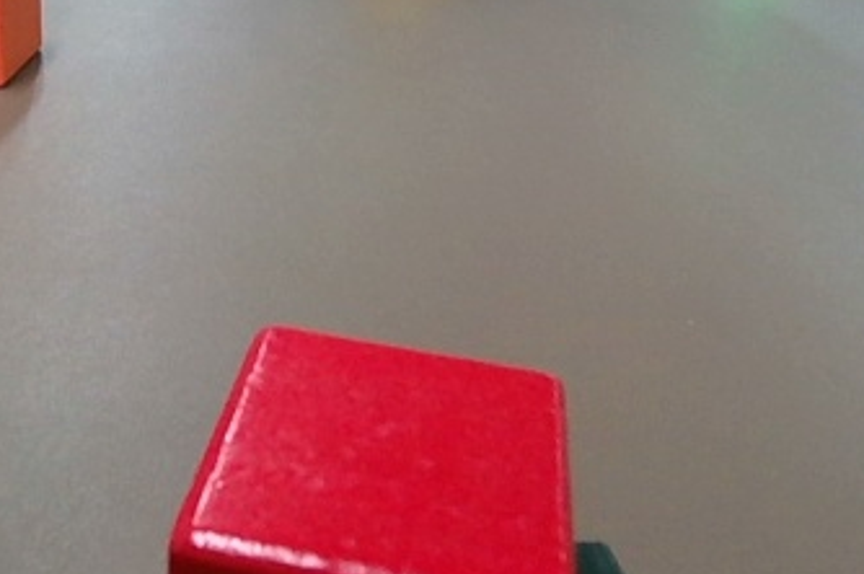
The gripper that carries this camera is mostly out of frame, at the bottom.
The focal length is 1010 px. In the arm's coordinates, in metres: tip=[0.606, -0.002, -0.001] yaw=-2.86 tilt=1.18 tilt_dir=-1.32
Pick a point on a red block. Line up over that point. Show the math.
Red block: pixel (373, 562)
Where the gripper would land: (263, 562)
Error right in the picture ~ 0.013 m
Error up in the picture ~ -0.033 m
Picture right, in the arm's axes = (cos(yaw), sin(yaw)) = (cos(-2.86), sin(-2.86)) = (-0.961, -0.278)
Picture up, in the arm's axes = (-sin(yaw), cos(yaw)) = (0.278, -0.961)
Move = error right * picture right + error up * picture up = 0.013 * (-0.961, -0.278) + (-0.033) * (0.278, -0.961) = (-0.022, 0.028) m
Target = tip + move = (0.606, -0.002) + (-0.022, 0.028) = (0.584, 0.026) m
Length of the move = sqrt((-0.022)**2 + 0.028**2) = 0.036 m
Lined up before moving (within 0.02 m)? 0.036 >= 0.02, so no
